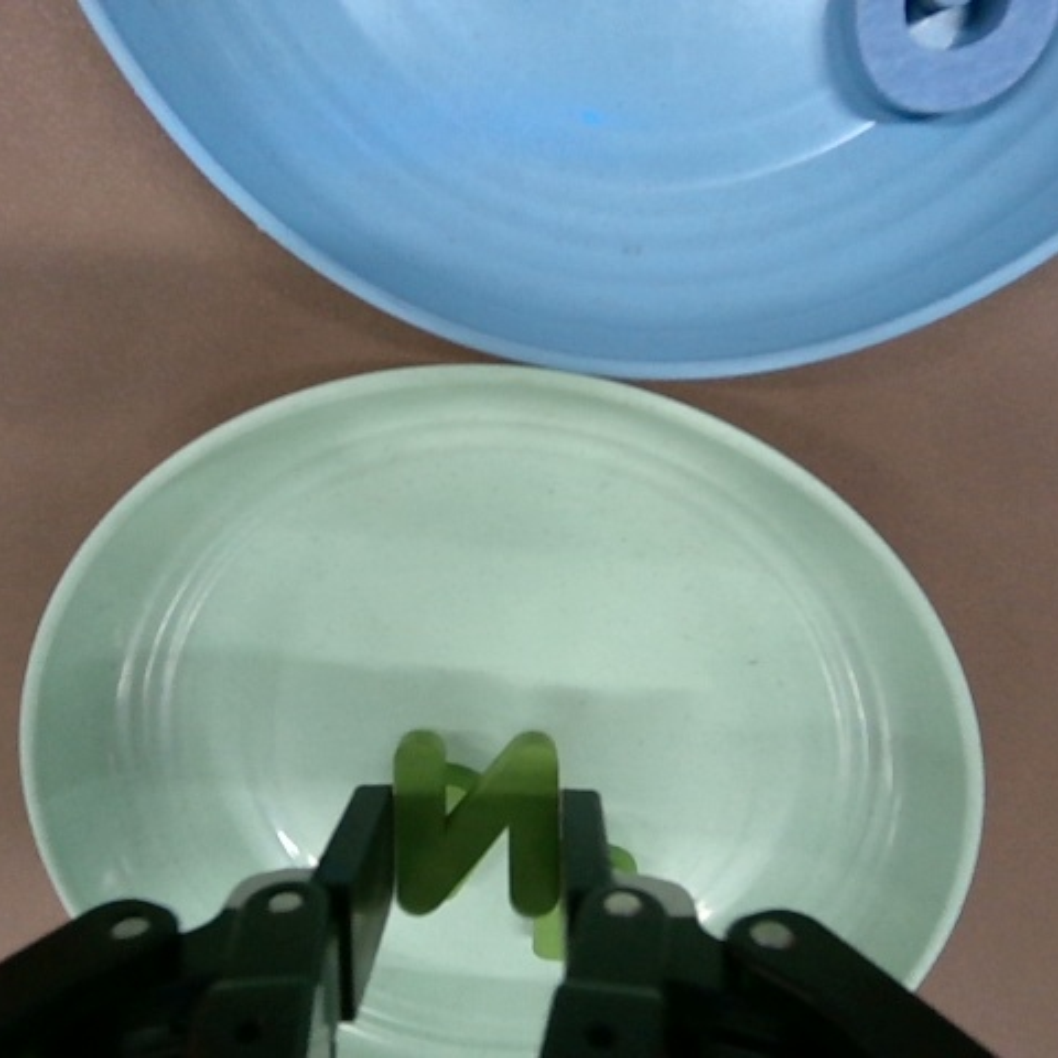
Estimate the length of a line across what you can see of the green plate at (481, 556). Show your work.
Real size: about 17.7 cm
Edges: (44, 621), (969, 696)
Apparent size = sqrt((969 - 44)^2 + (696 - 621)^2) = 928 px
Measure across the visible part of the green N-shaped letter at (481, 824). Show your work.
Real size: about 2.8 cm
Edges: (397, 824), (558, 824)
Apparent size = 558 - 397 = 161 px
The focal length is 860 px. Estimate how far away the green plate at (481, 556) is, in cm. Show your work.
Depth = focal length * real size / apparent size = 860 * 17.7 / 928 = 16.4 cm
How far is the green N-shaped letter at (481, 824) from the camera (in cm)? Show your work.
Depth = focal length * real size / apparent size = 860 * 2.8 / 161 = 15.0 cm
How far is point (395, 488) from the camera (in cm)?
17.1
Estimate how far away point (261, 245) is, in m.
0.16
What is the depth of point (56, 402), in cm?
17.7
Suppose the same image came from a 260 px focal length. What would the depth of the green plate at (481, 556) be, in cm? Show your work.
Depth = focal length * real size / apparent size = 260 * 17.7 / 928 = 5.0 cm
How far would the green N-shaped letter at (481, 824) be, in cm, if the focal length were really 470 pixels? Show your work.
Depth = focal length * real size / apparent size = 470 * 2.8 / 161 = 8.2 cm
